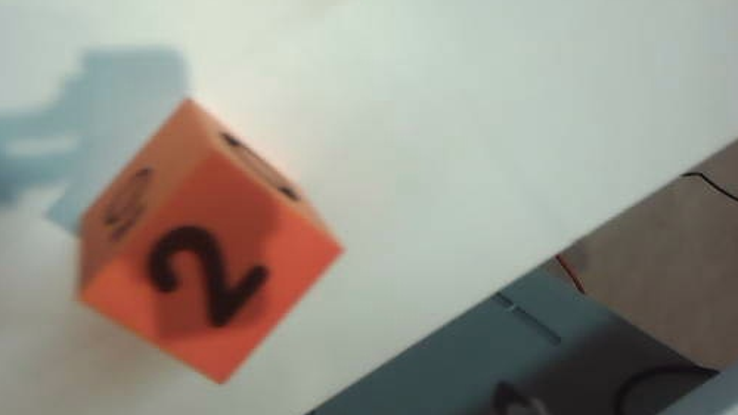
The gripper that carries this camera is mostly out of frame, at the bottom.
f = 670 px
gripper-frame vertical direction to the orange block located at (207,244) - down
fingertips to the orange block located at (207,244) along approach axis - 7.3cm
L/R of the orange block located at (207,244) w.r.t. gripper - left
